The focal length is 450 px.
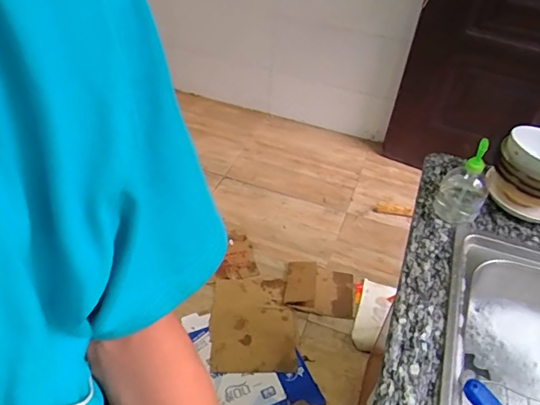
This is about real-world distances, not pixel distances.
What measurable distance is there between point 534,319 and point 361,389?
679mm

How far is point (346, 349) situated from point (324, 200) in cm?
70.3

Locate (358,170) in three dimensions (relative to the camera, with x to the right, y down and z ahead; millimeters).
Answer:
(434, -157, 2217)

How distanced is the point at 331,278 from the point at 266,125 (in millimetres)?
992

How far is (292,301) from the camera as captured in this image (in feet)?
5.277

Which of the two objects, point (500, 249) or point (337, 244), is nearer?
point (500, 249)

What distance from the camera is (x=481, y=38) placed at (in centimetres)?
172.6

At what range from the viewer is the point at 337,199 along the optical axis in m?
2.017

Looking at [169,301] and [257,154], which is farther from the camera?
[257,154]

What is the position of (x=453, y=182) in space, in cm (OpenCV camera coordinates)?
(36.9, -3.9, 91.2)

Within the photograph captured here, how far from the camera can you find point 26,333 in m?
0.206

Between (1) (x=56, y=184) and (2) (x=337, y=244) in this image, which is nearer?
(1) (x=56, y=184)

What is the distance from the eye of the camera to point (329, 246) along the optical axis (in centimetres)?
183.1

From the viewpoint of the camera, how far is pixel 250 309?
62.35 inches

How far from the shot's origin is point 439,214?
2.992 feet

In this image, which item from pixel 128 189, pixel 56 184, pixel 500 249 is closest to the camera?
pixel 56 184

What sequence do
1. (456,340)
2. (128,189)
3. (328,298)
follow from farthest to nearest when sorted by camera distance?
(328,298), (456,340), (128,189)

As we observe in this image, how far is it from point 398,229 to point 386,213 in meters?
0.090

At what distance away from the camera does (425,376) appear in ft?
2.179

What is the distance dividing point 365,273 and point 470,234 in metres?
0.890

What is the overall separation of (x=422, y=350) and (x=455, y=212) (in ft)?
1.082

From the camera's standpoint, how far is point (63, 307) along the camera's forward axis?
23.4 cm

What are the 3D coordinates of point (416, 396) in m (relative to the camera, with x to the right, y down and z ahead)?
(0.206, 0.274, 0.641)
